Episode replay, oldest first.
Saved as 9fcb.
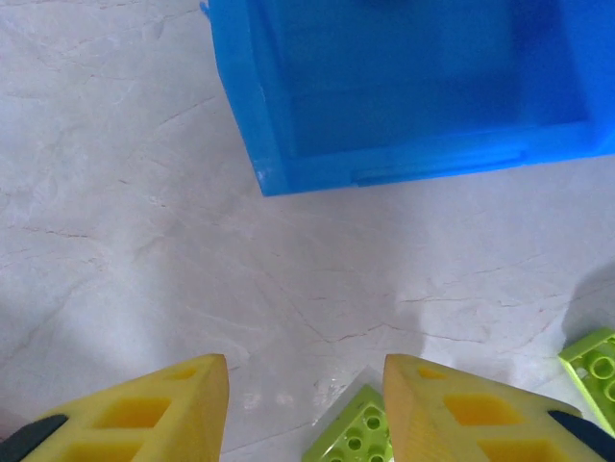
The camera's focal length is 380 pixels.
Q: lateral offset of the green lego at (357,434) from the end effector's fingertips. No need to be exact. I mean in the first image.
3 cm right
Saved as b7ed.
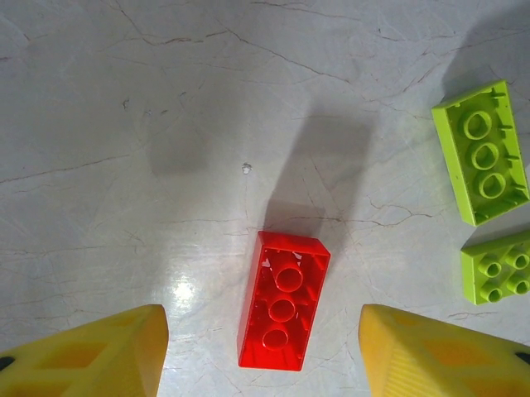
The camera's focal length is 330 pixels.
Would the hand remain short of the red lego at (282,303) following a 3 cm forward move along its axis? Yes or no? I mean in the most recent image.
Yes
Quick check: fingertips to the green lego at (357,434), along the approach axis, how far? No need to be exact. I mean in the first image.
7 cm
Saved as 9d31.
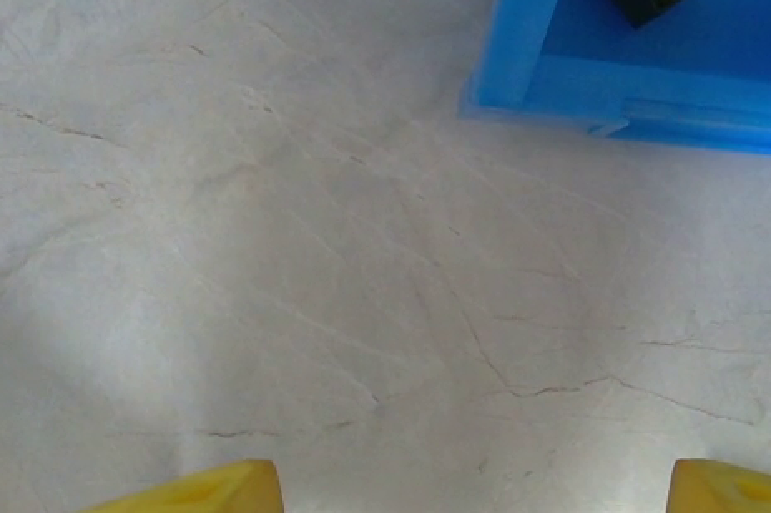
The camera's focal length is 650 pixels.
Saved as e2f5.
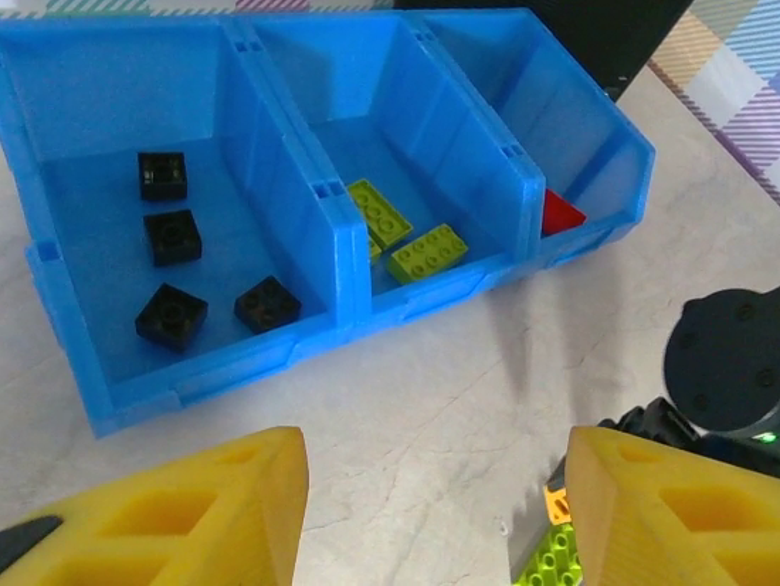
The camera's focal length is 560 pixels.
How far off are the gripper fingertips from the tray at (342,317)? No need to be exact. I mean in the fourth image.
26 cm
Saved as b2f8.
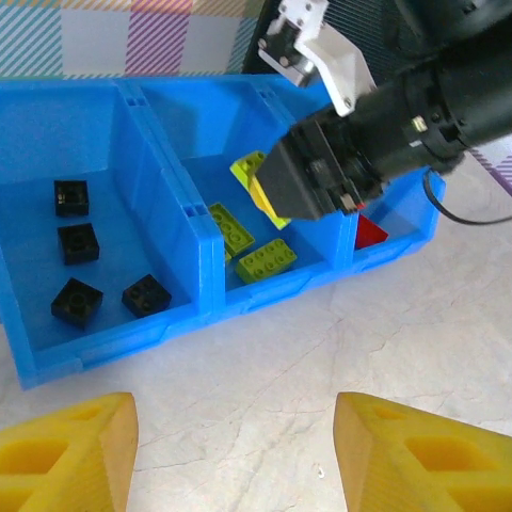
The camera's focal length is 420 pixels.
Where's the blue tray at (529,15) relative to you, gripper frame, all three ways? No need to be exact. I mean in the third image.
1 cm right, 6 cm up, 8 cm forward
